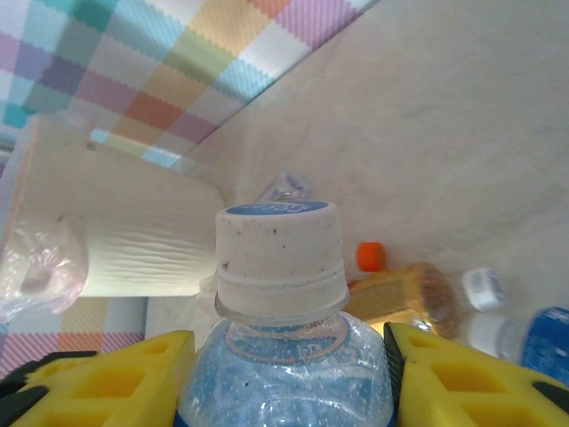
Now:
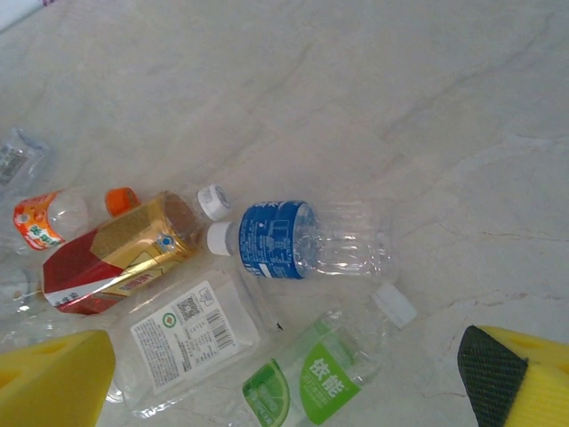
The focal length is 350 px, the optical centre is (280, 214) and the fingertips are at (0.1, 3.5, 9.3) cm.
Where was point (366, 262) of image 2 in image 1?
out of view
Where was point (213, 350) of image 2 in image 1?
out of view
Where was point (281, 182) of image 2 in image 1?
out of view
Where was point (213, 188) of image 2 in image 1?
[485, 273]
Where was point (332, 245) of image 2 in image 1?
out of view
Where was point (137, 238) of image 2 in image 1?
[391, 316]
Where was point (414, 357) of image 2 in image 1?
out of view
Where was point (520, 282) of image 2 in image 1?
out of view
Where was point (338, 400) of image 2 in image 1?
out of view
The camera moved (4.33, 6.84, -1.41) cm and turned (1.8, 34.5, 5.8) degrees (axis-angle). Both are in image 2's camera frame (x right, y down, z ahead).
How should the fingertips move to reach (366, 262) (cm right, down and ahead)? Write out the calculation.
In image 1: out of view, so can't triangulate
Depth by eye ≈ 25.9 cm
Right of the camera = (x - centre x) × depth / focal length = (366 - 280) × 25.9 / 350 = 6.4 cm
Down from the camera = (y - centre y) × depth / focal length = (262 - 214) × 25.9 / 350 = 3.6 cm
Offset = (right, down, depth) - fingertips = (6.4, 3.6, 25.9) - (0.1, 3.5, 9.3) = (6.3, 0.1, 16.6) cm
Is that point where the fingertips would close? no
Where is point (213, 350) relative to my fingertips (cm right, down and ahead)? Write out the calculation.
In image 1: out of view, so can't triangulate
Depth by eye ≈ 27.3 cm
Right of the camera = (x - centre x) × depth / focal length = (213 - 280) × 27.3 / 350 = -5.2 cm
Down from the camera = (y - centre y) × depth / focal length = (350 - 214) × 27.3 / 350 = 10.6 cm
Offset = (right, down, depth) - fingertips = (-5.2, 10.6, 27.3) - (0.1, 3.5, 9.3) = (-5.3, 7.1, 18.0) cm
Is that point where the fingertips would close? no
